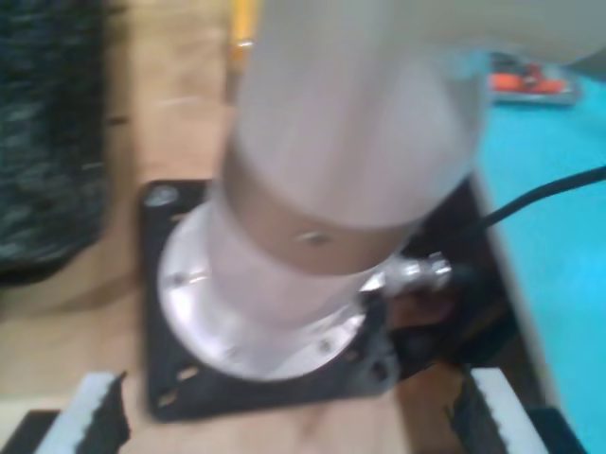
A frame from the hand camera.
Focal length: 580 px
the depth at point (x=169, y=225)? [centimetres] Use a full sentence. Answer: Point (x=169, y=225) is at a depth of 35.2 cm.
the depth at point (x=265, y=192)? [centimetres] Use a full sentence. Answer: Point (x=265, y=192) is at a depth of 17.6 cm.
the depth at point (x=383, y=346)? [centimetres] Use a full sentence. Answer: Point (x=383, y=346) is at a depth of 34.1 cm.
the depth at point (x=4, y=296)? [centimetres] Use a full sentence. Answer: Point (x=4, y=296) is at a depth of 31.4 cm.
